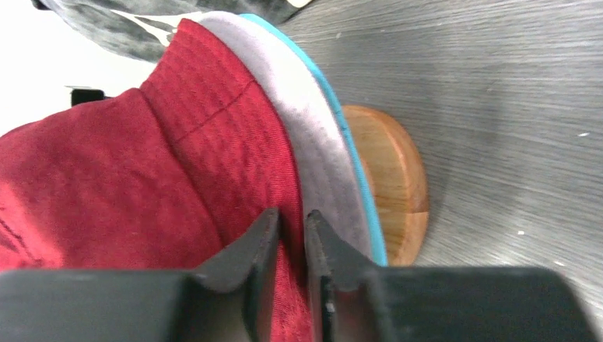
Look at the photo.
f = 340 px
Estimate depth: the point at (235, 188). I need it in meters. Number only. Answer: 0.141
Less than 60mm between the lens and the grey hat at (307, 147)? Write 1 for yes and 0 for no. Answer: 0
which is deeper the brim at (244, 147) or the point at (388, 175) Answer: point at (388, 175)
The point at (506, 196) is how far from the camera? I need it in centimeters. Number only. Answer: 19.0
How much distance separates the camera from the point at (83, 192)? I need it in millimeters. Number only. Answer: 135
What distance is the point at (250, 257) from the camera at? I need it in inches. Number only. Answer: 3.5
